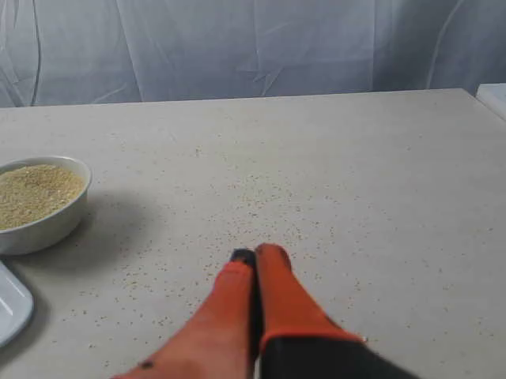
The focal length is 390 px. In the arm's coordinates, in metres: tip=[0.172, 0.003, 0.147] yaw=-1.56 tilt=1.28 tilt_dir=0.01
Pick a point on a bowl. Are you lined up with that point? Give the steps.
Bowl: pixel (47, 222)
Going straight down, the gripper lands: below the image
Offset right in the image ~ -0.179 m
Offset up in the image ~ 0.177 m
Image right, in the arm's axes = (cos(yaw), sin(yaw)) = (cos(-1.56), sin(-1.56)) = (0.011, -1.000)
Image up, in the arm's axes = (-sin(yaw), cos(yaw)) = (1.000, 0.011)
Move = offset right * image right + offset up * image up = -0.179 * (0.011, -1.000) + 0.177 * (1.000, 0.011) = (0.175, 0.181) m
Goal = tip + move = (0.172, 0.003) + (0.175, 0.181) = (0.347, 0.184) m
Length of the move = sqrt(0.175**2 + 0.181**2) = 0.252 m
Lined up (within 0.02 m)? 0.252 >= 0.02, so no
